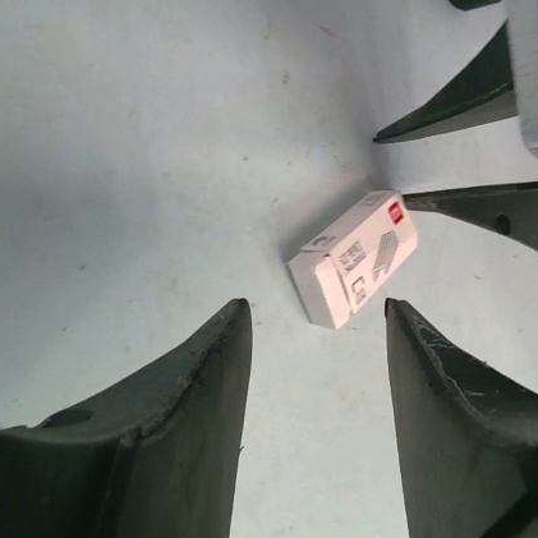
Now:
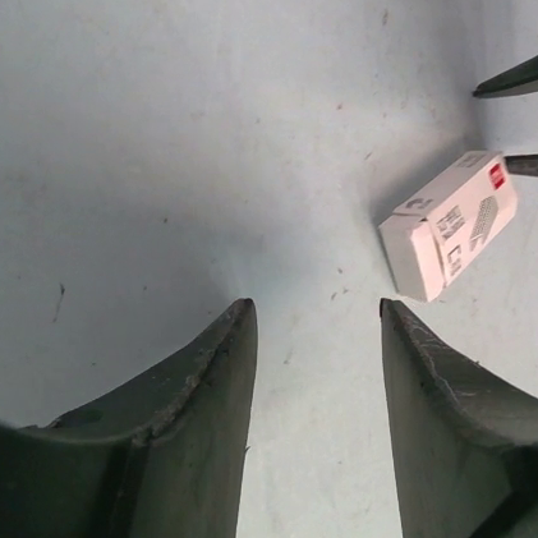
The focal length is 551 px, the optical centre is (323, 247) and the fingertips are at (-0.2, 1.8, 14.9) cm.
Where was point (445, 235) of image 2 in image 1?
[347, 268]
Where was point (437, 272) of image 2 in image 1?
[343, 302]
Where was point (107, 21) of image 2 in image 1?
[21, 95]
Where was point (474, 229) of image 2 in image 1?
[376, 261]
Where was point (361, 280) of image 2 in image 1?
[273, 313]
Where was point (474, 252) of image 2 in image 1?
[378, 282]
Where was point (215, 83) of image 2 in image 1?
[125, 144]
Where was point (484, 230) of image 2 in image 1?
[386, 262]
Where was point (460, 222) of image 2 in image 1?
[362, 256]
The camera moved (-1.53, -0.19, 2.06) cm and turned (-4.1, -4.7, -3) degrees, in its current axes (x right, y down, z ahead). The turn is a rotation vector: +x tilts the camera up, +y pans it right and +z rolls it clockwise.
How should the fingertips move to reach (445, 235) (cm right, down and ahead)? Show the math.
Match in image 1: (347, 268)
Lens distortion: small
With the camera's turn undone = (347, 268) rotated by (4.1, 4.7, 3) degrees = (392, 231)
Disparity in x = 392 - 445 = -53 px
Pixels from centre = 392 - 323 = 69 px
Depth = (focal length * move right - pixels from centre * move ahead) / disparity = (551 * (-1.53) - 69 * 2.06) / (-53) = (-843.03 - 142.14) / (-53) = -985.17 / (-53) = 18.6 cm
Right of the camera = (x - centre x) * depth / focal length = (445 - 323) * 18.6 / 551 = 4.1 cm
Down from the camera = (y - centre y) * depth / focal length = (235 - 247) * 18.6 / 551 = -0.4 cm
From the fingertips = (right, down, depth) - fingertips = (4.1, -0.4, 18.6) - (-0.2, 1.8, 14.9) = (4.3, -2.2, 3.7) cm
Between the fingers? no
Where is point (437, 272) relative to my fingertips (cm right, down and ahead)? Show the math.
Match in image 1: (343, 302)
Lens distortion: small
With the camera's turn undone = (343, 302) rotated by (4.1, 4.7, 3) degrees = (386, 265)
Disparity in x = 386 - 437 = -51 px
Pixels from centre = 386 - 323 = 63 px
Depth = (focal length * move right - pixels from centre * move ahead) / disparity = (551 * (-1.53) - 63 * 2.06) / (-51) = (-843.03 - 129.78) / (-51) = -972.81 / (-51) = 19.1 cm
Right of the camera = (x - centre x) * depth / focal length = (437 - 323) * 19.1 / 551 = 4.0 cm
Down from the camera = (y - centre y) * depth / focal length = (272 - 247) * 19.1 / 551 = 0.9 cm
From the fingertips = (right, down, depth) - fingertips = (4.0, 0.9, 19.1) - (-0.2, 1.8, 14.9) = (4.2, -0.9, 4.2) cm
Between the fingers? no
